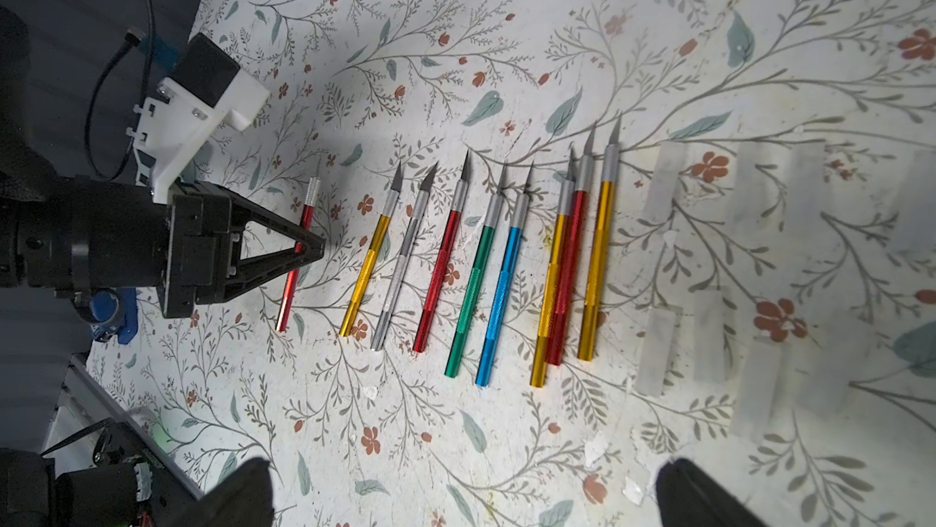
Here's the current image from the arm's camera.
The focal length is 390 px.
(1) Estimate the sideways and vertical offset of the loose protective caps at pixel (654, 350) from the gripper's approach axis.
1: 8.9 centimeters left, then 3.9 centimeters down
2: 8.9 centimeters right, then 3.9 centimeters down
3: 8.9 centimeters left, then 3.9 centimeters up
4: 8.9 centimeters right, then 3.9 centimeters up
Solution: 2: 8.9 centimeters right, then 3.9 centimeters down
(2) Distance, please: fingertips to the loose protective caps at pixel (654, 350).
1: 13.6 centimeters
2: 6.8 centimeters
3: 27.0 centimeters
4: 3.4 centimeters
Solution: 1: 13.6 centimeters
